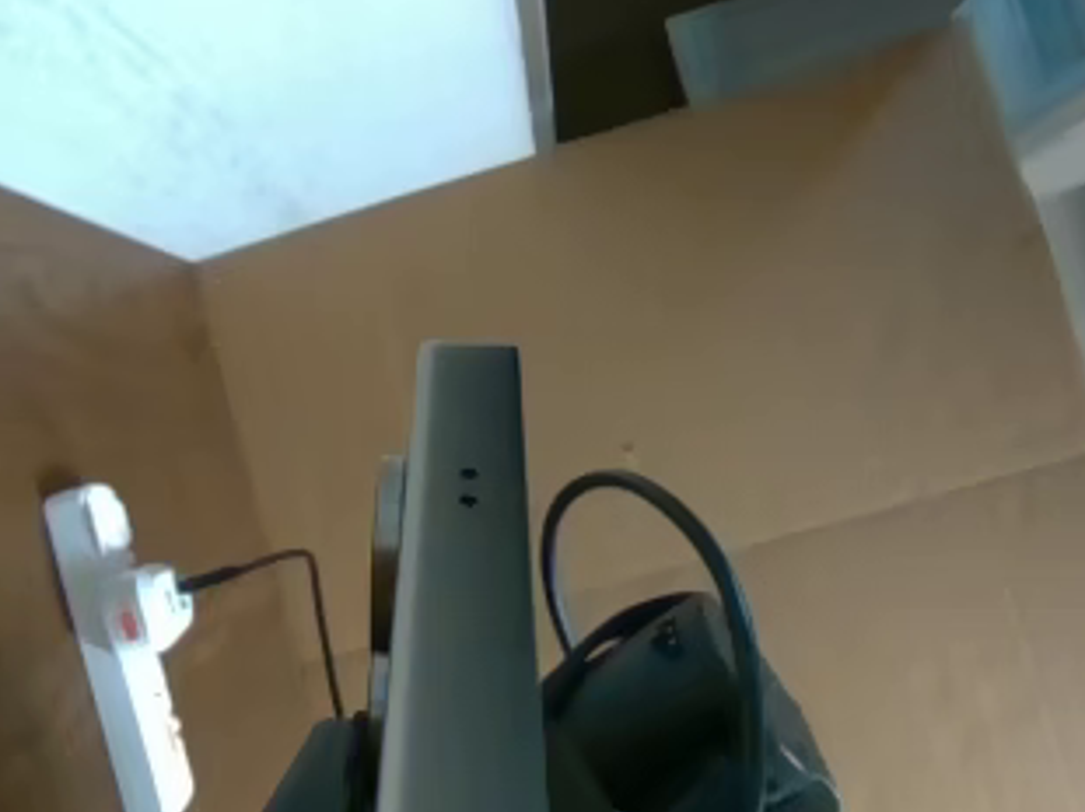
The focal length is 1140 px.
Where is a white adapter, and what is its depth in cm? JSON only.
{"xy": [131, 607], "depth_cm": 66.6}
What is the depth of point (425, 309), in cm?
110.2
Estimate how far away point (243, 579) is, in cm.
102.5
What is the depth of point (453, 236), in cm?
109.9
